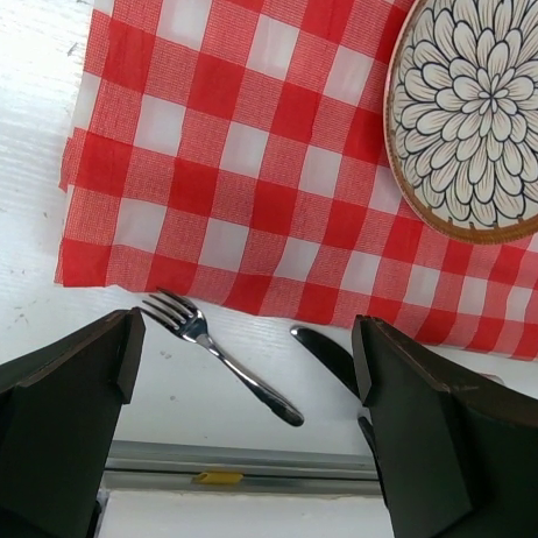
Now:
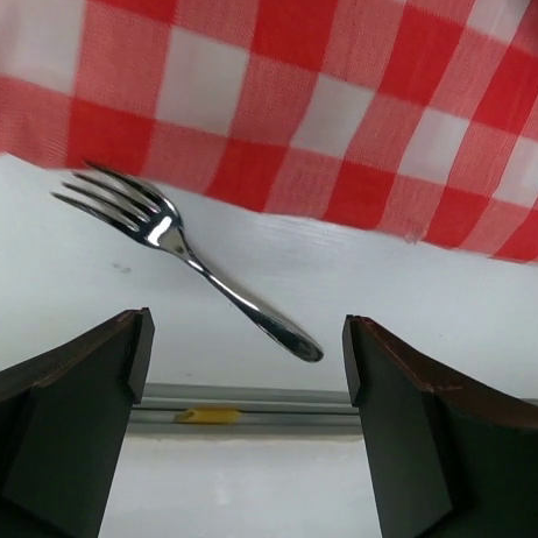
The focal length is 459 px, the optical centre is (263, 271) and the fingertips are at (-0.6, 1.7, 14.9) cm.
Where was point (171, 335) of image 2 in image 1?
[194, 405]
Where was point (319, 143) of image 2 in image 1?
[290, 273]
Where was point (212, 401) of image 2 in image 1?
[221, 465]
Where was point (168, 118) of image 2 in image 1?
[205, 263]
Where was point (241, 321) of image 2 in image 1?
[243, 393]
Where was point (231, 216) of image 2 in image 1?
[237, 319]
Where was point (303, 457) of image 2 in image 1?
[295, 515]
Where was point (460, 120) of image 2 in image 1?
[374, 256]
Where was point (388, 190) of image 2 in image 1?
[335, 299]
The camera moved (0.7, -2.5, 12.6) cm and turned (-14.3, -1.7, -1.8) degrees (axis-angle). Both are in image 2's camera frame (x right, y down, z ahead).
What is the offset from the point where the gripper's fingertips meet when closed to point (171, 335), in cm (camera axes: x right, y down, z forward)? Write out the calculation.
Match in image 1: (194, 405)
Lens distortion: small
Corrected for the turn = (194, 405) rotated by (14.3, 1.7, 1.8) degrees = (208, 285)
Disparity in y = 285 - 335 = -50 px
Pixels from centre = 285 - 271 = 14 px
Depth = (focal length * move down - pixels from centre * move ahead) / disparity = (459 * (-2.5) - 14 * 12.6) / (-50) = (-1147.5 - 176.4) / (-50) = -1323.9 / (-50) = 26.5 cm
Right of the camera = (x - centre x) * depth / focal length = (171 - 263) * 26.5 / 459 = -5.3 cm
Down from the camera = (y - centre y) * depth / focal length = (335 - 271) * 26.5 / 459 = 3.7 cm
From the fingertips = (right, down, depth) - fingertips = (-5.3, 3.7, 26.5) - (-0.6, 1.7, 14.9) = (-4.7, 2.0, 11.6) cm
If I closed now, would that point be between the fingertips? no
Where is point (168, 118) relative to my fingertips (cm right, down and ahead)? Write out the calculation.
Match in image 1: (205, 263)
Lens distortion: small
Corrected for the turn = (205, 263) rotated by (14.3, 1.7, 1.8) degrees = (219, 144)
Disparity in x = 219 - 168 = 51 px
Pixels from centre = 219 - 263 = -44 px
Depth = (focal length * move right - pixels from centre * move ahead) / disparity = (459 * 0.7 - (-44) * 12.6) / 51 = (321.3 - (-554.4)) / 51 = 875.7 / 51 = 17.2 cm
Right of the camera = (x - centre x) * depth / focal length = (168 - 263) * 17.2 / 459 = -3.6 cm
Down from the camera = (y - centre y) * depth / focal length = (118 - 271) * 17.2 / 459 = -5.7 cm
From the fingertips = (right, down, depth) - fingertips = (-3.6, -5.7, 17.2) - (-0.6, 1.7, 14.9) = (-3.0, -7.4, 2.3) cm
If I closed now, would that point be between the fingertips? no
